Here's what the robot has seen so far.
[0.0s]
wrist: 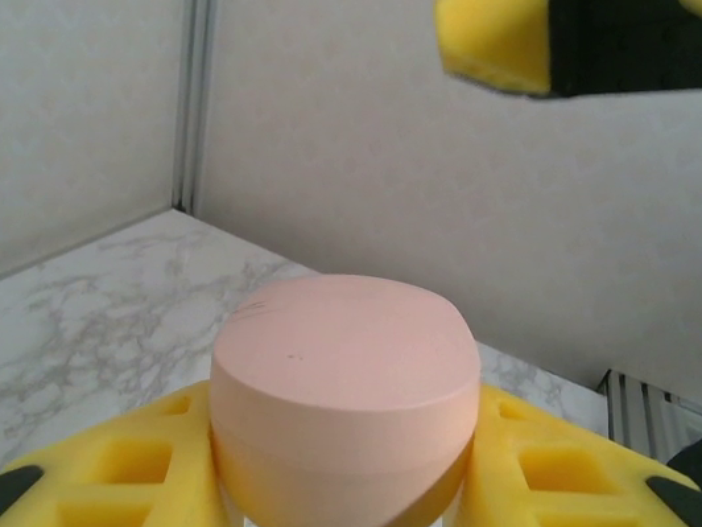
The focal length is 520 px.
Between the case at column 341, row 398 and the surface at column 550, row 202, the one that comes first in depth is the case at column 341, row 398.
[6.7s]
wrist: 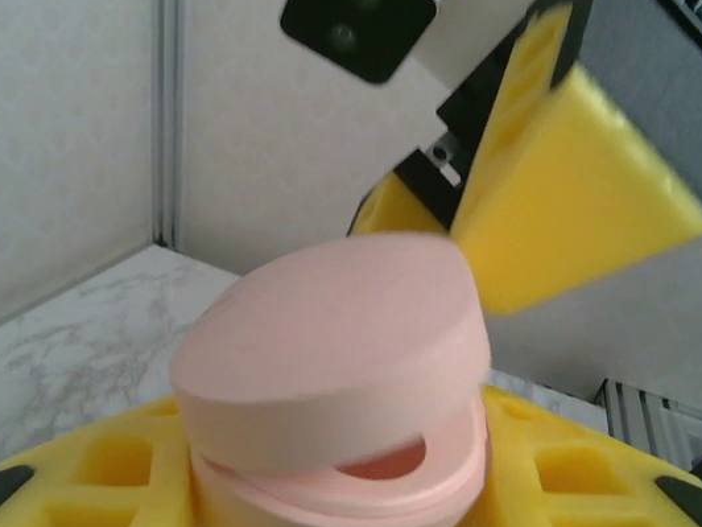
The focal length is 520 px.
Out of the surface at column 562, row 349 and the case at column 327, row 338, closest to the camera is the case at column 327, row 338.
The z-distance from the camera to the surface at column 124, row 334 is 24.6 inches.
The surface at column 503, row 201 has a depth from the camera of 3.4 inches.
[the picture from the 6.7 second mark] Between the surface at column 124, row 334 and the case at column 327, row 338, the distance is 25.1 inches.
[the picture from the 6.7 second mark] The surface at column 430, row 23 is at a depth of 5.9 inches.
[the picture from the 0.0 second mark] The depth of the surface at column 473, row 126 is 26.8 inches.
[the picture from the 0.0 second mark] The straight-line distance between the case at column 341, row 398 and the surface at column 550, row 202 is 26.8 inches.
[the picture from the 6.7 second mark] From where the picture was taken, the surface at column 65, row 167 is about 25.7 inches away.
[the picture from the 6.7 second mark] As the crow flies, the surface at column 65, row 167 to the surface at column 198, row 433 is 28.0 inches.
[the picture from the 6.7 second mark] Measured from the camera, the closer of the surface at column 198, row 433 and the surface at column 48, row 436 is the surface at column 198, row 433.
